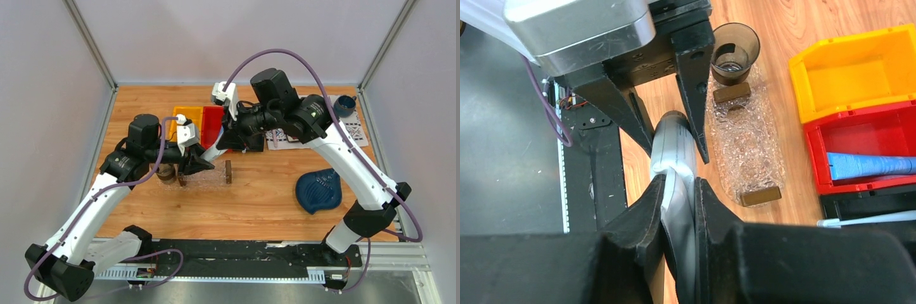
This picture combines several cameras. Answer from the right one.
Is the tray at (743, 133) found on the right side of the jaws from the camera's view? Yep
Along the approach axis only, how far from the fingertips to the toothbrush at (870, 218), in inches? Around 4 in
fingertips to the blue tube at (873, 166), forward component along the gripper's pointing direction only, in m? Around 0.17 m
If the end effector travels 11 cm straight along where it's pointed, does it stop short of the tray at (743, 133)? Yep
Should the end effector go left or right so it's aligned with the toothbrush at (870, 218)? Right
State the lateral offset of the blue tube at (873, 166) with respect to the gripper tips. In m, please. Right by 0.31 m
